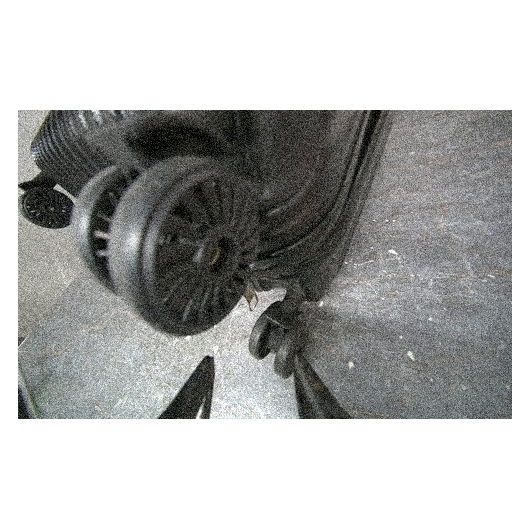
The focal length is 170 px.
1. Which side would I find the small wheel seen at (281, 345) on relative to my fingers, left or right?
right
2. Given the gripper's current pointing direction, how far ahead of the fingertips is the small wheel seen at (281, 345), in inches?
around 1.6 inches
